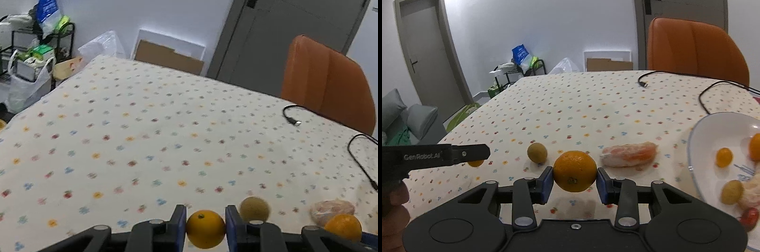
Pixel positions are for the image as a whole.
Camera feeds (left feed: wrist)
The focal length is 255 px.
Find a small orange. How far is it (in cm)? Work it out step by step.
Location: (205, 229)
Edges: (205, 210), (205, 249)
Span in the image = 249 - 210 = 39 px
Physical span ~ 2.1 cm
Distance from the camera = focal length * physical span / span in the image = 255 * 2.1 / 39 = 13.7 cm
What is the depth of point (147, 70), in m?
0.443
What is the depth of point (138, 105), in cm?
33.7
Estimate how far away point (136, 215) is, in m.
0.198
